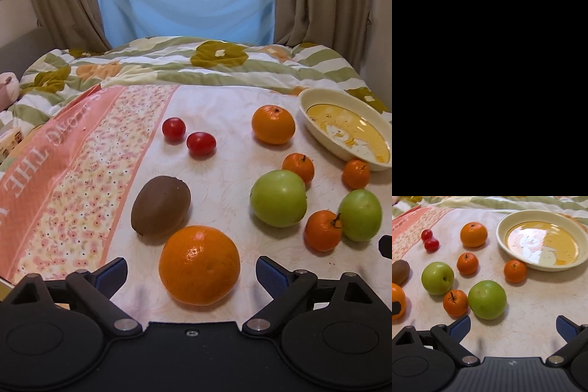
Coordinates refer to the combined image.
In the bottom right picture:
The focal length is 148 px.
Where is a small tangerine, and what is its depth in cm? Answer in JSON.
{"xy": [455, 303], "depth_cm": 18.9}
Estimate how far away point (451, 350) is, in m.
0.063
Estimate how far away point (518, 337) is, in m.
0.191
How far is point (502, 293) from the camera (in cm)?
18.7
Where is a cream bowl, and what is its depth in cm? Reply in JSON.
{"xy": [586, 247], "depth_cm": 26.3}
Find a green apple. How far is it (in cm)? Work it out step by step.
Location: (487, 299)
Endpoints: (475, 284), (500, 315)
Apparent size = √((500 − 475)² + (315 − 284)²) = 40 px
True size ≈ 5.2 cm
Distance from the camera = focal length × true size / apparent size = 148 × 5.2 / 40 = 19.2 cm
